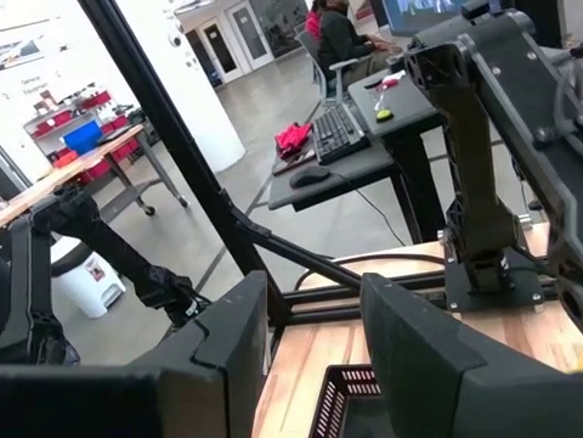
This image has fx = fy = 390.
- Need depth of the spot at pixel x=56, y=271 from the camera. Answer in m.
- Around 2.672 m.
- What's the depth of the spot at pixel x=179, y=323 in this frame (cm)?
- Around 85.3 cm.
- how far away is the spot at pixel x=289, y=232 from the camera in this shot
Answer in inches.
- Around 110.6 in.
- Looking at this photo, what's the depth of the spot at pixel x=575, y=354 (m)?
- Around 0.490 m.
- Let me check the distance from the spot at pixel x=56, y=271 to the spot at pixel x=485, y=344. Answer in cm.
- Around 311.4 cm.
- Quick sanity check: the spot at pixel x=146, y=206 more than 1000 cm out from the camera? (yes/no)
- No.
